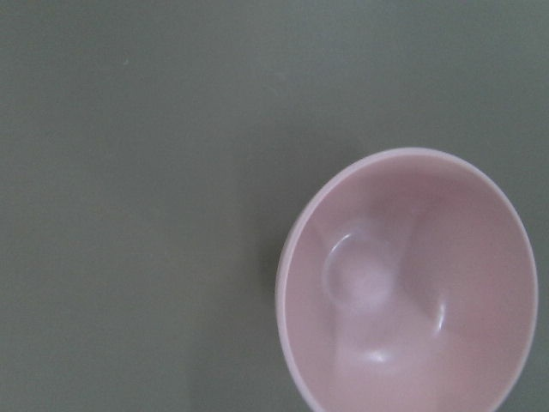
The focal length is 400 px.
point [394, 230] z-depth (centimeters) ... 23.7
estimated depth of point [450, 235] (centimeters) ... 22.9
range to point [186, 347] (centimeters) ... 21.0
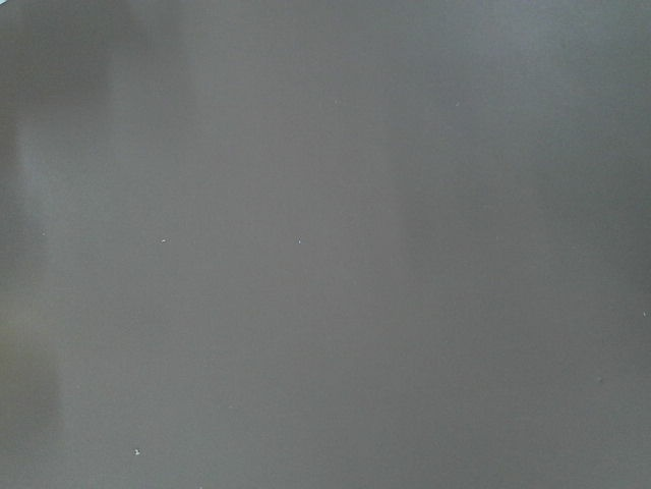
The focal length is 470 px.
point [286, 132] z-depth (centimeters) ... 32.7
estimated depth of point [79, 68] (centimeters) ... 32.6
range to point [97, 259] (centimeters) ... 30.7
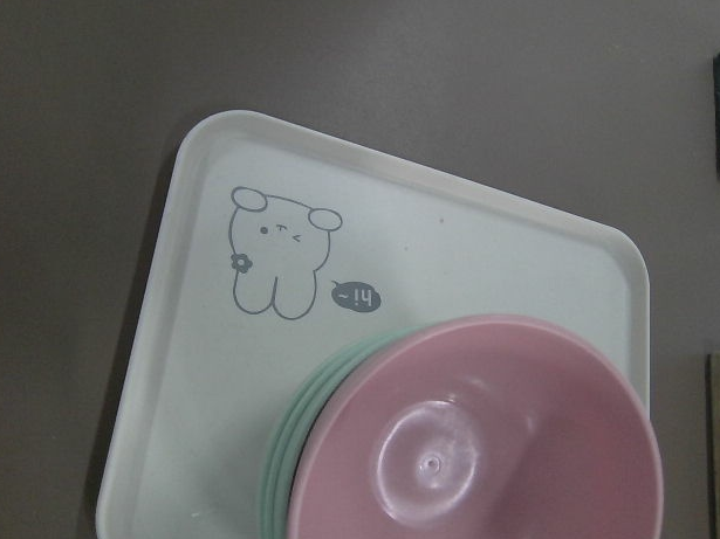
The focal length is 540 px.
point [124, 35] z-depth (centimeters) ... 26.7
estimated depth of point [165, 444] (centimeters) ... 24.0
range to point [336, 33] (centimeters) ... 31.6
